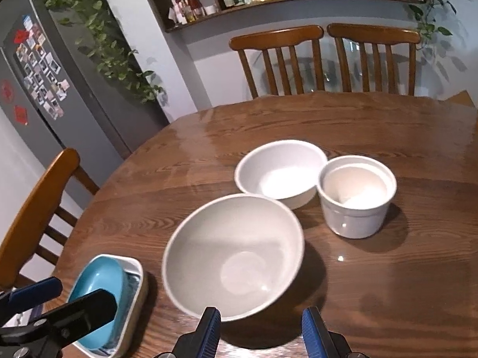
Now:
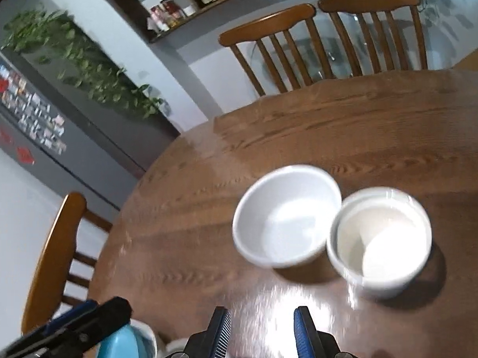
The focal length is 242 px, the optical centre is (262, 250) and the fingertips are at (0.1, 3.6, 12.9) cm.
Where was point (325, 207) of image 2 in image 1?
[313, 171]
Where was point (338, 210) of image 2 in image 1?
[327, 163]
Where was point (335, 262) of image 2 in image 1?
[320, 194]
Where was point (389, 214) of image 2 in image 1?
[366, 174]
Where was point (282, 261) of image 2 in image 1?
[276, 198]
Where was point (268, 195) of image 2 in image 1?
[267, 157]
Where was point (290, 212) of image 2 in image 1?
[282, 174]
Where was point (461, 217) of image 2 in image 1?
[424, 195]
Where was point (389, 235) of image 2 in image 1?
[365, 188]
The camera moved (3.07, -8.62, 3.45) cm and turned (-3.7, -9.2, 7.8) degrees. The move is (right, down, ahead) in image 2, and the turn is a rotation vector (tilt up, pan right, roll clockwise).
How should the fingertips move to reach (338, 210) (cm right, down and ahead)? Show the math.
In image 1: (327, 163)
Lens distortion: too large to triangulate
Estimated depth ≈ 18.9 cm
Right of the camera ≈ 6.3 cm
Down from the camera ≈ -3.3 cm
Offset = (right, down, depth) - fingertips = (6.3, -3.3, 18.9) - (0.1, 3.6, 12.9) = (6.2, -6.9, 6.0) cm
Is that point where the fingertips would close? no
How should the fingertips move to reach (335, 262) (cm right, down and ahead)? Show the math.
In image 1: (320, 194)
Lens distortion: small
Corrected for the turn = (320, 194) rotated by (3.7, 9.2, -7.8) degrees = (355, 163)
Disparity in y = 163 - 262 = -99 px
Pixels from centre = 163 - 250 = -87 px
Depth = (focal length * move down - pixels from centre * move ahead) / disparity = (242 * (-8.62) - (-87) * 3.45) / (-99) = (-2086.04 - (-300.15)) / (-99) = -1785.89 / (-99) = 18.0 cm
Right of the camera = (x - centre x) * depth / focal length = (335 - 262) * 18.0 / 242 = 5.4 cm
Down from the camera = (y - centre y) * depth / focal length = (262 - 250) * 18.0 / 242 = 0.9 cm
Offset = (right, down, depth) - fingertips = (5.4, 0.9, 18.0) - (0.1, 3.6, 12.9) = (5.3, -2.7, 5.1) cm
Is that point where the fingertips would close? no
